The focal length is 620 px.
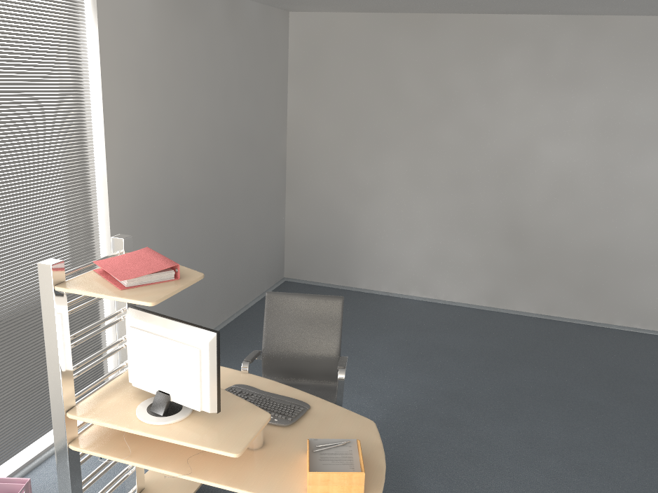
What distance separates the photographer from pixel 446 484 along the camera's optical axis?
374 cm

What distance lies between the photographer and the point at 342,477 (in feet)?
8.02

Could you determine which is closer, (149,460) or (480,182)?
(149,460)

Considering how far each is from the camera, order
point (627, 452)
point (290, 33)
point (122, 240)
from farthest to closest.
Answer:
1. point (290, 33)
2. point (627, 452)
3. point (122, 240)

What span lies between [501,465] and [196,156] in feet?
10.8

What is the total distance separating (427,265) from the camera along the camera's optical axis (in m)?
6.78

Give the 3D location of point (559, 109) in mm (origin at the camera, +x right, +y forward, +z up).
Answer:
(2226, 5987, 1322)

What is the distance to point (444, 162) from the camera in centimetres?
646

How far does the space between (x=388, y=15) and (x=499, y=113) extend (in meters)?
1.49

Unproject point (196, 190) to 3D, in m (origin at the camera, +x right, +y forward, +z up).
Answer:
(-1.11, 5.23, 0.47)

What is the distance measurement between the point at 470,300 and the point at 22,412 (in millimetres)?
4521

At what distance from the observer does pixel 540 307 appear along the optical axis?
650cm

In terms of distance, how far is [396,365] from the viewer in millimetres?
5278

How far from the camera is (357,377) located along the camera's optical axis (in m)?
5.05

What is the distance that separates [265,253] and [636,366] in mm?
3786

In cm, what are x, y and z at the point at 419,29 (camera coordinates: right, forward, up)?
(91, 623, 217)

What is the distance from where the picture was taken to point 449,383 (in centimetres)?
500

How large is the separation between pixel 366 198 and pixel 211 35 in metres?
2.48

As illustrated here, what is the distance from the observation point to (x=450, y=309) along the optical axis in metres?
6.65

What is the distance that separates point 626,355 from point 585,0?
3.12 m

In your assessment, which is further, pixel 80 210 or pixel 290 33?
pixel 290 33

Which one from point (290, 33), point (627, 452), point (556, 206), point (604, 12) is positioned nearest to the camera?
point (627, 452)

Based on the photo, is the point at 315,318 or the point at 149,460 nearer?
the point at 149,460
